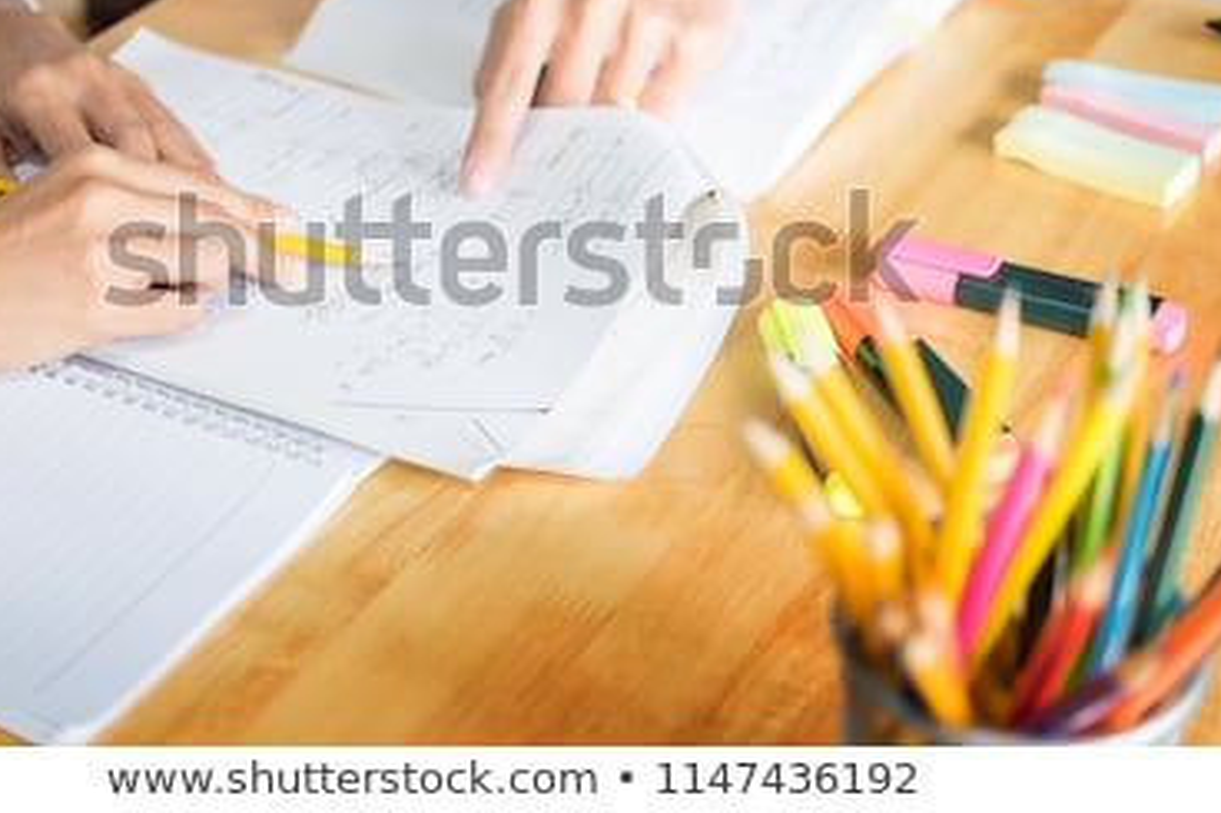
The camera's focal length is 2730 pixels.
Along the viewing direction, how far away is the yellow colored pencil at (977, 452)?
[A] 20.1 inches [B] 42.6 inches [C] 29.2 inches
C
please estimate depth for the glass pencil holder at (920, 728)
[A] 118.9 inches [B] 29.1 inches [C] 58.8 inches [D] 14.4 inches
B
